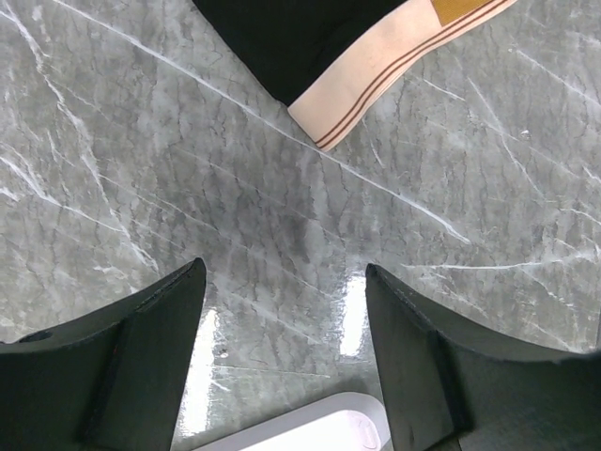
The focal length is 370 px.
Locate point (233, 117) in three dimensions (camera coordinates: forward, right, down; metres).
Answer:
(0.226, -0.041, -0.068)

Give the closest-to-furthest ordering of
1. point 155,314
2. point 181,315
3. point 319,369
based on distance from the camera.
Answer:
point 155,314 < point 181,315 < point 319,369

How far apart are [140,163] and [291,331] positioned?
13.9 centimetres

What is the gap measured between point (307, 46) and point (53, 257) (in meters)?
0.200

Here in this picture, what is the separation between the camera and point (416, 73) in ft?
0.778

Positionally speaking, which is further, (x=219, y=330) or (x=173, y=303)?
(x=219, y=330)

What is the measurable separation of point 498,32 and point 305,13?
0.130 metres

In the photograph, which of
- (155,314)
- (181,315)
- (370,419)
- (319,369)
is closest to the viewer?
(155,314)

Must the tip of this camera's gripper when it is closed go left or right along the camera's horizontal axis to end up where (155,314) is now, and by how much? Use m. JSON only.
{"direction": "left", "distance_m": 0.034}

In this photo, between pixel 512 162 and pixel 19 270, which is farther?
pixel 512 162

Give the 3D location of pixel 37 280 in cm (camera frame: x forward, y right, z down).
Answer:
(21.6, -15.6, 3.1)

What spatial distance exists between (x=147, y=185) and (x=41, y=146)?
65 millimetres

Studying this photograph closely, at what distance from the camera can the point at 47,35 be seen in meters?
0.214

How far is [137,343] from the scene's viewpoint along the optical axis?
9.0cm

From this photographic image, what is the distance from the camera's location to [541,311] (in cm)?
24.9

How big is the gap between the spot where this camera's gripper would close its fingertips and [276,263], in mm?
81

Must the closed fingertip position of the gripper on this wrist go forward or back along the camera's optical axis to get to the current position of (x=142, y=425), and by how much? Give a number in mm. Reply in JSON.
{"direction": "back", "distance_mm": 56}

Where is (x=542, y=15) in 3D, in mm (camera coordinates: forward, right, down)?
(246, 164, -143)

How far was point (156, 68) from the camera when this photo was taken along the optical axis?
22.1 centimetres

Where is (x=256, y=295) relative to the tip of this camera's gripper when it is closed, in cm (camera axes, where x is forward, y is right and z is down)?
(8.0, -2.0, 2.4)

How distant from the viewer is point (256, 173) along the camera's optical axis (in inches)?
8.97

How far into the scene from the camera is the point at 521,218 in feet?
0.809

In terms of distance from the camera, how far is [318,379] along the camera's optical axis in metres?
0.234

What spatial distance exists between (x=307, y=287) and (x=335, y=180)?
0.069m

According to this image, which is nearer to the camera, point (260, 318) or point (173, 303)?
point (173, 303)

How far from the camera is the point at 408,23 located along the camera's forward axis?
0.216m

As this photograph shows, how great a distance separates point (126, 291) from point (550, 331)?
28.1 cm
